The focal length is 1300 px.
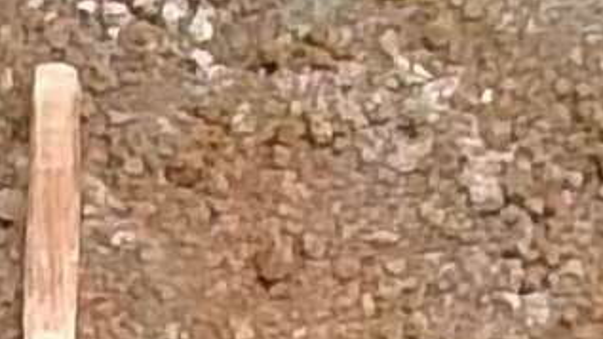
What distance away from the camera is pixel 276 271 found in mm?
783

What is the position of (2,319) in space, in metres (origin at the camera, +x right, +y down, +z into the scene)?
(-0.176, 0.088, 0.757)

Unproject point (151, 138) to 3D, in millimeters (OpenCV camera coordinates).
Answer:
(-97, -20, 842)

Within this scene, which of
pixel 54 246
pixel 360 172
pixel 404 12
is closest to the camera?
pixel 54 246

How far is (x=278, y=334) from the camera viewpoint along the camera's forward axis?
75.7 centimetres

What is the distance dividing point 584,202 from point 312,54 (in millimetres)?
213

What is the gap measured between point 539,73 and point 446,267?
16.0cm

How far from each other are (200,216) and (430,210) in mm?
141

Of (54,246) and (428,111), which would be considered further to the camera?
(428,111)

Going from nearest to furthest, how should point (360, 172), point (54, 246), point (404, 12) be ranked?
point (54, 246)
point (360, 172)
point (404, 12)

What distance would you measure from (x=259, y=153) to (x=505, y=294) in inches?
7.06

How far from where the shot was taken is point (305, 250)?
795 mm

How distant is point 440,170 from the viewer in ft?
2.71

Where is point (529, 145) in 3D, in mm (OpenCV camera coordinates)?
(141, -14, 828)

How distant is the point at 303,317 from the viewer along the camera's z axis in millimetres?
764

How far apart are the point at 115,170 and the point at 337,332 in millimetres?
180

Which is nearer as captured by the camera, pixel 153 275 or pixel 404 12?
pixel 153 275

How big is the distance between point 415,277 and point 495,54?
0.18 metres

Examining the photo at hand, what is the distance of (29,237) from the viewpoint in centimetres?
76.3

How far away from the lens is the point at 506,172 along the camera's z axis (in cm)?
81.8

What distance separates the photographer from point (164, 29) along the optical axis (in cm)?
91.5

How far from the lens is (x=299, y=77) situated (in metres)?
0.88
